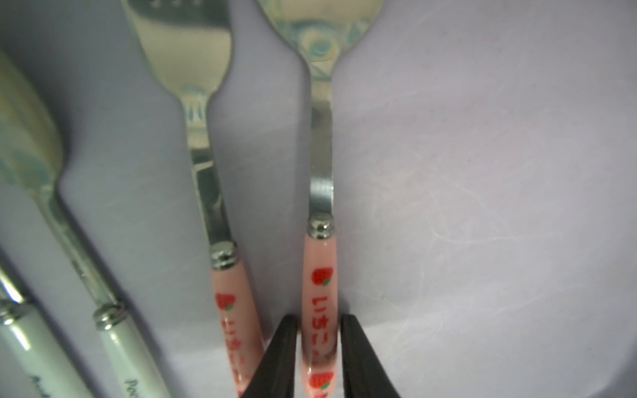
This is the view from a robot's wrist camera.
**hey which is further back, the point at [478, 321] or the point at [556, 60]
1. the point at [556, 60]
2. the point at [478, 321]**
2

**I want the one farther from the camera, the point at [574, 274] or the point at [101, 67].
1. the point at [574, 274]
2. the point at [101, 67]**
1

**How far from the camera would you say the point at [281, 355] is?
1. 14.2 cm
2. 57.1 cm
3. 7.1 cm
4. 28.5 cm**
3

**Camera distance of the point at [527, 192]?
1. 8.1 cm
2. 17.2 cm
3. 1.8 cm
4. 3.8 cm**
1

